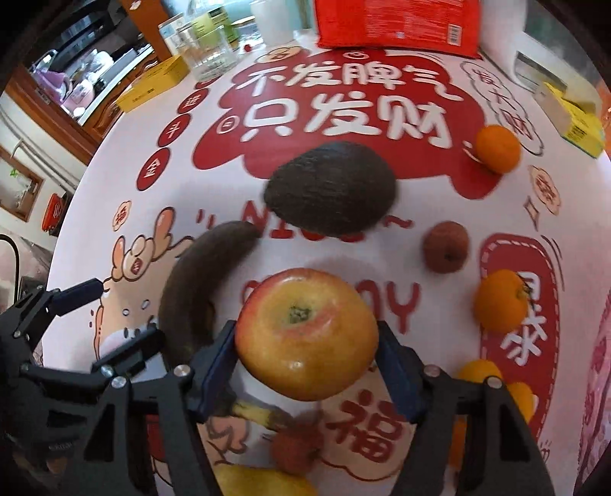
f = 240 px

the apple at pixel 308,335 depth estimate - 3in.
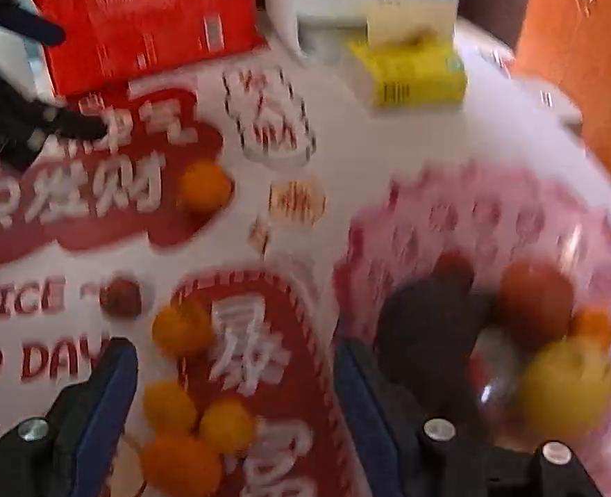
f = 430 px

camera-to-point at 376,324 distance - 10in.
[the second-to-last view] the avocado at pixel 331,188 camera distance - 4in.
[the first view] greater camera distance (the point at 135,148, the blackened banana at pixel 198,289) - The point at 135,148.
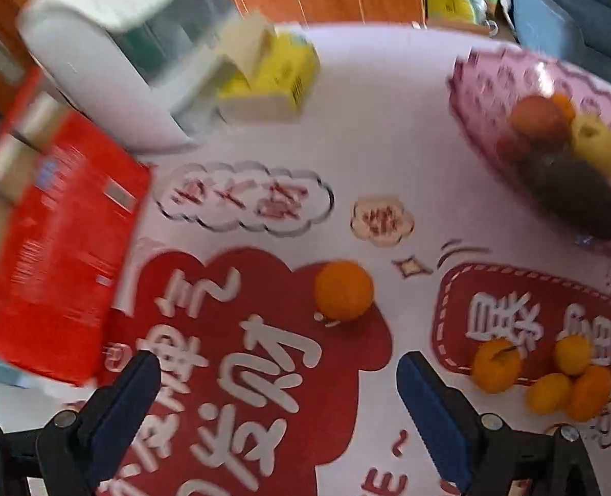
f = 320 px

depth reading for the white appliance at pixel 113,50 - 9in.
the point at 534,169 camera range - 9in.
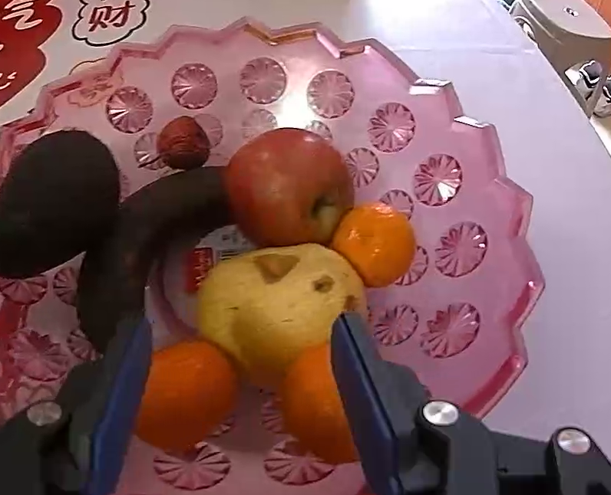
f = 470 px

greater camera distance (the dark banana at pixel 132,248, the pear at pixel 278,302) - The dark banana.
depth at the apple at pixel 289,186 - 9in.
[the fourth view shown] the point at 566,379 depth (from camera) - 9in.
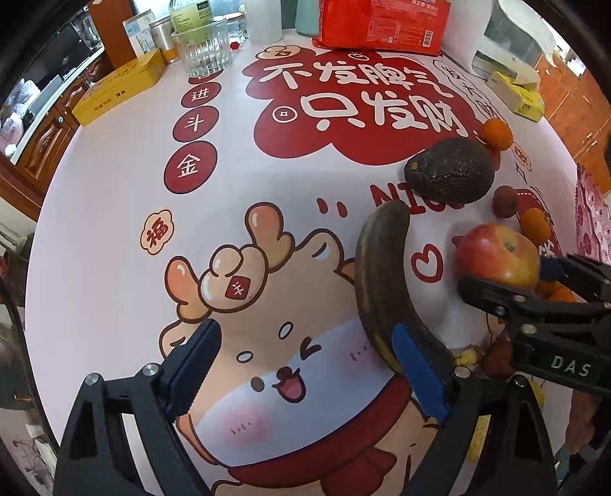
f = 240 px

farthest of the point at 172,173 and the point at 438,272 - The point at 172,173.
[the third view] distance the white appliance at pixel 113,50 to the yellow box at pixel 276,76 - 7in.
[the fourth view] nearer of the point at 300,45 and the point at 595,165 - The point at 300,45.
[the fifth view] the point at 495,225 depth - 5in.
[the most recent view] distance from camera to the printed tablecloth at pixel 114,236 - 6in.
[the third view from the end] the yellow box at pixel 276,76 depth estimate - 13in.
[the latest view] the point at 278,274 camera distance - 6in.
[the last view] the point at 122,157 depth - 8in.
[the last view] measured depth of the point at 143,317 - 6in.
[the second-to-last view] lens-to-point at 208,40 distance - 10in.
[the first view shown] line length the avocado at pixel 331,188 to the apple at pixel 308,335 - 3in.
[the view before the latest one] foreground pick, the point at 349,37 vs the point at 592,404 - The point at 592,404.
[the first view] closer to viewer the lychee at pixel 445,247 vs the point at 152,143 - The lychee at pixel 445,247.
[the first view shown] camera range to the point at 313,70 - 9in.
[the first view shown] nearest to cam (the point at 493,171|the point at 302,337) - The point at 302,337.
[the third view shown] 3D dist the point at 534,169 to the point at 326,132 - 9in.
